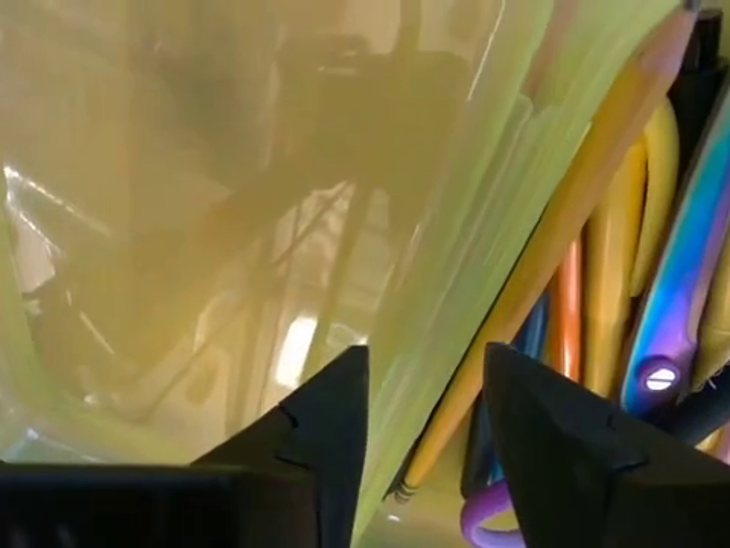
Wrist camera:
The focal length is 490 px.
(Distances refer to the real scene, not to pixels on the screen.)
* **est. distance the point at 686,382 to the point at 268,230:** 11.6 cm
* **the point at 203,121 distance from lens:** 12.3 cm
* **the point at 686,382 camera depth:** 12.0 cm
